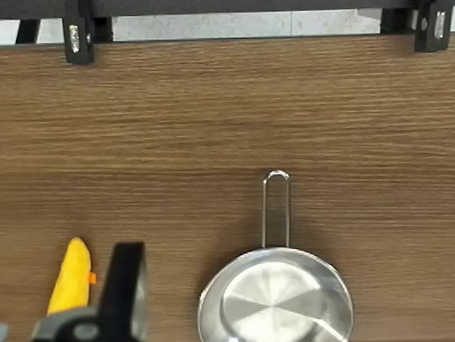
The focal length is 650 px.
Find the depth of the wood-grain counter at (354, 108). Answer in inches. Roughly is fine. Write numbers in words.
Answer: Twenty-one inches
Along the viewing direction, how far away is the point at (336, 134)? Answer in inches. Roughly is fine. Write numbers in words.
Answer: Twenty-one inches
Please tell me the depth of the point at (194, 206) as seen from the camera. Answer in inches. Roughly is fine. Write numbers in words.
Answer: Twenty-two inches
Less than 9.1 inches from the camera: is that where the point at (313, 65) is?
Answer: Nope
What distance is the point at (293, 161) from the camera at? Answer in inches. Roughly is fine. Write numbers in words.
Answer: Twenty-two inches
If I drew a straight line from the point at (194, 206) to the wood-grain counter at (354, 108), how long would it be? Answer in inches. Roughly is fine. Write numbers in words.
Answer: Six inches
